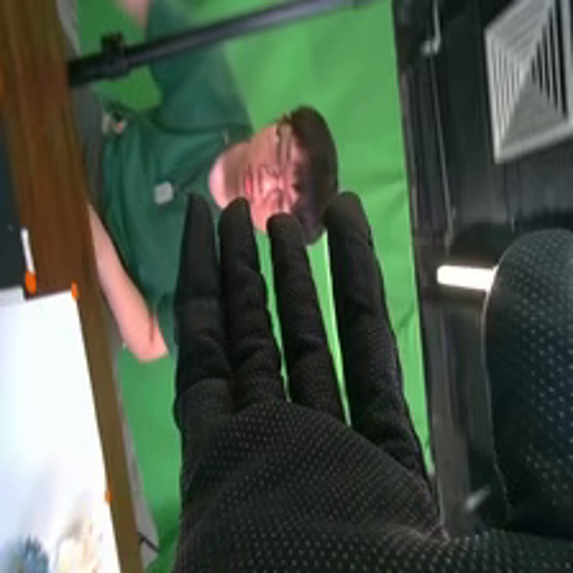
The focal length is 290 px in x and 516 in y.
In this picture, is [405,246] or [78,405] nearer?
[78,405]

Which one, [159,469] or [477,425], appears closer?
[159,469]

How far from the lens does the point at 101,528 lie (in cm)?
33.7

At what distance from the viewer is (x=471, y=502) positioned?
2333 millimetres

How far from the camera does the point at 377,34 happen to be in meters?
1.354

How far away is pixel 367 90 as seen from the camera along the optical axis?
1.348 m

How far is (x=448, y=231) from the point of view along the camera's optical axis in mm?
2292

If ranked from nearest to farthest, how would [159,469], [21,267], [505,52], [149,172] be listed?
[21,267] → [149,172] → [159,469] → [505,52]

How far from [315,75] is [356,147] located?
26.4 cm

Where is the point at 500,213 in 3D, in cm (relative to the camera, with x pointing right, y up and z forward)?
(136.7, 25.9, 185.6)

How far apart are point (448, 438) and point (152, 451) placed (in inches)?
92.82

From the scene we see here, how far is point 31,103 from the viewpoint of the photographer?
32.0 cm

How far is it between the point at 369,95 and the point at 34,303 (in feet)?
4.392

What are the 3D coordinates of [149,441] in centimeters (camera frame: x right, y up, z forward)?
(-62.4, -39.5, 128.7)

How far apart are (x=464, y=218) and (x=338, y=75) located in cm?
137.4

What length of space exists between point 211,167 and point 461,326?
6.930 ft

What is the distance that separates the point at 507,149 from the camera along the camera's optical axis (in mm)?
1671

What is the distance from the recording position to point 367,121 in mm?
1354

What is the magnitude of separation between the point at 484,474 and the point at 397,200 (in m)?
1.605

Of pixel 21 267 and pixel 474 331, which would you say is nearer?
pixel 21 267

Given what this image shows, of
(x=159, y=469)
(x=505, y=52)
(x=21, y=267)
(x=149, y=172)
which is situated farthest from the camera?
(x=505, y=52)

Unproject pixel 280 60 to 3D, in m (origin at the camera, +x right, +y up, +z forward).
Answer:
(-0.039, 0.548, 1.251)

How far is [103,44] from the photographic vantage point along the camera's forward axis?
1.356 ft
